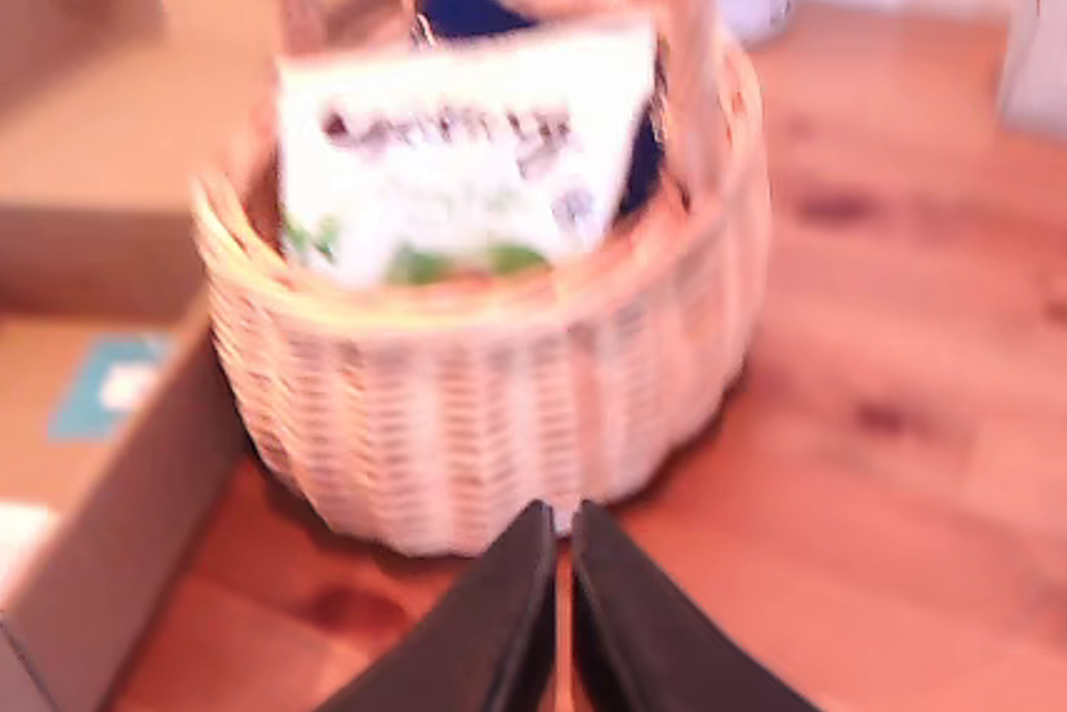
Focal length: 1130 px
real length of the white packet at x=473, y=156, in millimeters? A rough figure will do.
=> It comes to about 107 millimeters.
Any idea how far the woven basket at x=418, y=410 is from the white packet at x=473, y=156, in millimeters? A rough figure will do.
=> They're about 79 millimeters apart.
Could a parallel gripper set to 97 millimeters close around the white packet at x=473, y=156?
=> yes
